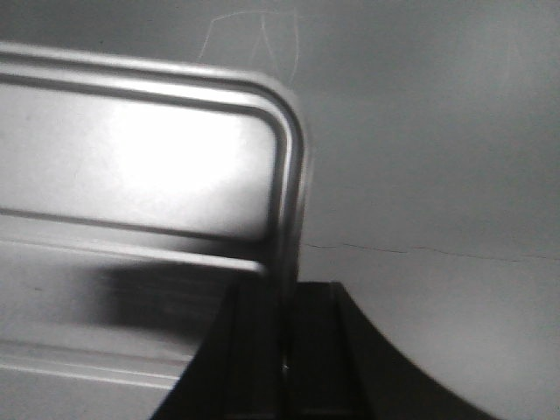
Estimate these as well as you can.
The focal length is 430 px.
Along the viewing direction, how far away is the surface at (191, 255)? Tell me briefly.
0.128 m from the camera.
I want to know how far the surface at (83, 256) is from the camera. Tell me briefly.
Around 0.130 m.
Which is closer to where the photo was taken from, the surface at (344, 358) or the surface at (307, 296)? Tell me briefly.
the surface at (344, 358)
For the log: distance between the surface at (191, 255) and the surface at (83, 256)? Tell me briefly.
Approximately 0.033 m.
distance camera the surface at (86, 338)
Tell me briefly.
Estimated at 0.138 m.
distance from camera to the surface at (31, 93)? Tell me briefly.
Close to 0.121 m.
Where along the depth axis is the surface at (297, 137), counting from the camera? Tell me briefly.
Its depth is about 0.119 m.
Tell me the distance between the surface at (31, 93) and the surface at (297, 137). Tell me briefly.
The distance is about 0.076 m.
